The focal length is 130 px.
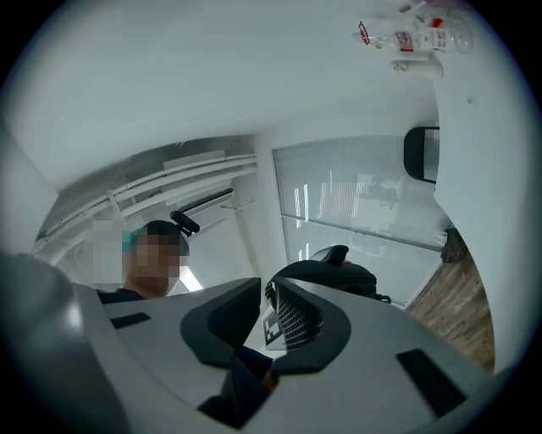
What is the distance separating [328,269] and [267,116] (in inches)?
54.49

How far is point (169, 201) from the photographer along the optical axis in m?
1.336

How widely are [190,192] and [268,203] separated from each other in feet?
4.400

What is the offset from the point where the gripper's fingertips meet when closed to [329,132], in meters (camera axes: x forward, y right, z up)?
(1.086, 0.664, 0.951)

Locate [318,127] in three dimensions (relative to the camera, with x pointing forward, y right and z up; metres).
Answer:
(1.240, 0.555, 0.987)

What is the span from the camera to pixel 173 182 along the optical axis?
131.4 cm

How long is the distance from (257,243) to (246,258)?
487mm

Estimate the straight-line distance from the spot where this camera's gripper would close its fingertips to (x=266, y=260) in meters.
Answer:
3.453

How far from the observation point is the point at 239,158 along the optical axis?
6.170 feet

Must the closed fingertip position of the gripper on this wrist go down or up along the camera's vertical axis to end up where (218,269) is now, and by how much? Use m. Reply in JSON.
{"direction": "down", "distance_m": 1.208}

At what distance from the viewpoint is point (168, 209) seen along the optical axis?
5.425ft

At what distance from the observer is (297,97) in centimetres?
69.5

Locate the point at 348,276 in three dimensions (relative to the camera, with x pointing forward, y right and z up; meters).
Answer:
(0.119, 0.087, -0.068)

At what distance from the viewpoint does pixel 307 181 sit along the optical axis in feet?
5.524

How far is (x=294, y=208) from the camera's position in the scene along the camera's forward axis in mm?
2043

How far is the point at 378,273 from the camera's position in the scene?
1411 mm

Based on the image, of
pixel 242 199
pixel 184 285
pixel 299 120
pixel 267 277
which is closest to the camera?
pixel 299 120

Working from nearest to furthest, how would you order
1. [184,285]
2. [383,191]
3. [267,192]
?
[383,191] → [184,285] → [267,192]

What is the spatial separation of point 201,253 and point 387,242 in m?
3.053

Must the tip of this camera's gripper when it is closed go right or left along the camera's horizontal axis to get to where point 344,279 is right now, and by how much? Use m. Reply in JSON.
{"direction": "right", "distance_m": 0.088}

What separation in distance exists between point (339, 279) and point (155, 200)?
176.0 cm

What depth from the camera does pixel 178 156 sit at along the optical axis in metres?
1.499

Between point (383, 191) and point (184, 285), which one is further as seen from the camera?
point (184, 285)

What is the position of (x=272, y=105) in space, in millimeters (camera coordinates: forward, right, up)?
(809, 24, 836)

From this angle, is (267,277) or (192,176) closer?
(192,176)

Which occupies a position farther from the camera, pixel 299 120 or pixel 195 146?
pixel 195 146

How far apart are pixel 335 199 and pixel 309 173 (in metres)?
0.483
